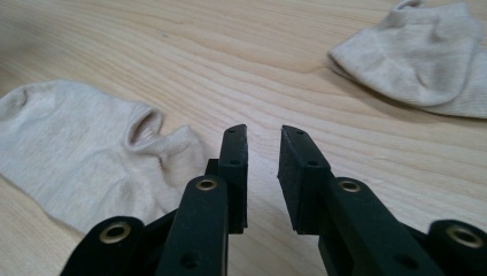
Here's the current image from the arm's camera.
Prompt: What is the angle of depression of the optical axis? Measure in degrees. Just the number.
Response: 56

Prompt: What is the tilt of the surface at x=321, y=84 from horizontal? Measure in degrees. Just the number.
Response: 0

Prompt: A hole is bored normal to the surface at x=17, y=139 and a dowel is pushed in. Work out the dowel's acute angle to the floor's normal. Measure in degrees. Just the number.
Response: 3

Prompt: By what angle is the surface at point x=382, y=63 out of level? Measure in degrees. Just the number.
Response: 13

